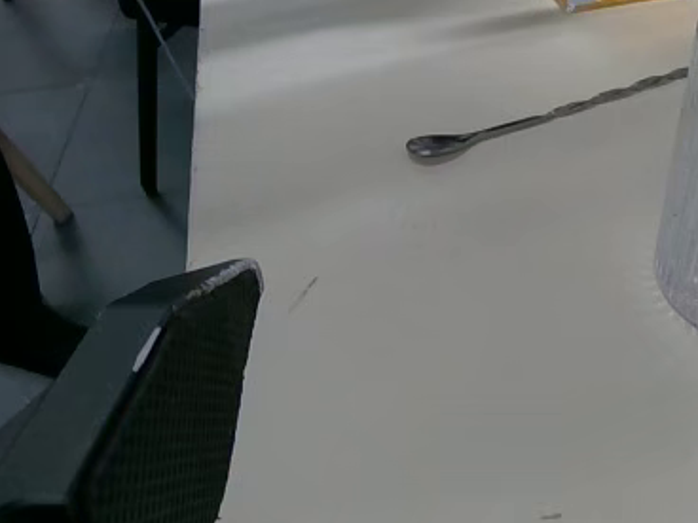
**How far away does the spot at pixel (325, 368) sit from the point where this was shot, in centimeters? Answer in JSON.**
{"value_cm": 24.3}

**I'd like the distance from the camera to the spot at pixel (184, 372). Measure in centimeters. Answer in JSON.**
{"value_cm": 7.8}

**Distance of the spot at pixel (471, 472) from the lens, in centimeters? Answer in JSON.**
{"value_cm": 21.1}

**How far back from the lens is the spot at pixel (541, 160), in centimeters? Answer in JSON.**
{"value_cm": 30.0}

